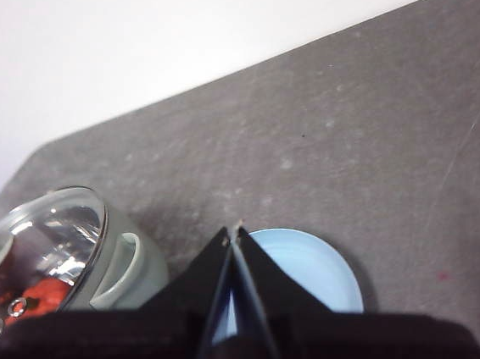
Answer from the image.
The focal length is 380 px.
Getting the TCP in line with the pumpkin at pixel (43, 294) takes 19.0 cm left and 19.1 cm down.
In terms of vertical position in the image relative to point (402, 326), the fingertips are further up.
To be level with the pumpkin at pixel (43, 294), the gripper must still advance 19.8 cm.
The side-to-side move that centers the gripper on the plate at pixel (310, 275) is 7.8 cm right.
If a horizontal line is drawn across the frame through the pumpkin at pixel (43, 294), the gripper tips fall above it.
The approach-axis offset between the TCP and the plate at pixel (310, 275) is 19.8 cm.
